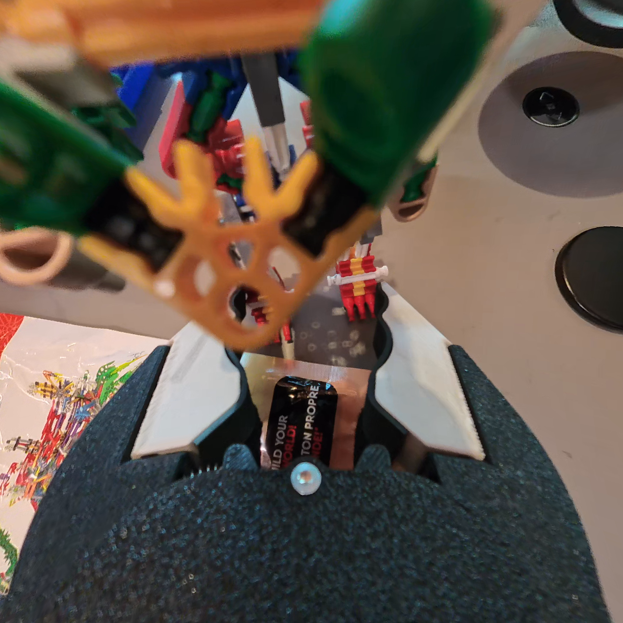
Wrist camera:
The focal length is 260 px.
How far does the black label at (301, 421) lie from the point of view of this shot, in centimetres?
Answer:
Roughly 13.2 centimetres from the viewpoint.
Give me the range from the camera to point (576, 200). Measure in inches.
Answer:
Approximately 6.3 inches.
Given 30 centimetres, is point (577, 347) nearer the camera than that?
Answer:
yes
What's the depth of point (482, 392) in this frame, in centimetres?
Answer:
The depth is 7.3 centimetres.
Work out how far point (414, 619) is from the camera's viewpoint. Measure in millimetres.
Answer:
I'd estimate 36 millimetres.
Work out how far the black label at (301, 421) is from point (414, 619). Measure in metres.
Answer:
Around 0.098 metres, point to point.
